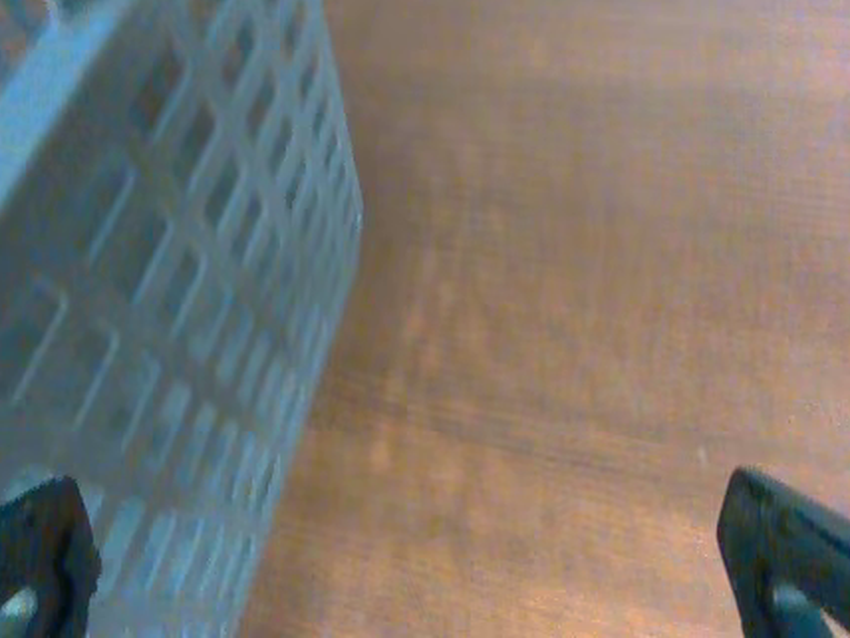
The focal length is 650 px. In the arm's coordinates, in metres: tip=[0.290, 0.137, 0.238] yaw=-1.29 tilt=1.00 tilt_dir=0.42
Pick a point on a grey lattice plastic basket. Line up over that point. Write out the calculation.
Grey lattice plastic basket: at (86, 328)
Spot straight below the gripper: (506, 612)
Error right in the picture ≈ -0.079 m
Error up in the picture ≈ 0.045 m
Picture right, in the arm's axes = (cos(yaw), sin(yaw)) = (cos(-1.29), sin(-1.29)) = (0.277, -0.961)
Picture up, in the arm's axes = (-sin(yaw), cos(yaw)) = (0.961, 0.277)
Move = error right × picture right + error up × picture up = -0.079 × (0.277, -0.961) + 0.045 × (0.961, 0.277) = (0.021, 0.088) m
Goal = tip + move = (0.290, 0.137) + (0.021, 0.088) = (0.311, 0.225) m
Length of the move = √(0.021² + 0.088²) = 0.090 m
Lined up already (within 0.02 m)? 0.090 ≥ 0.02, so no
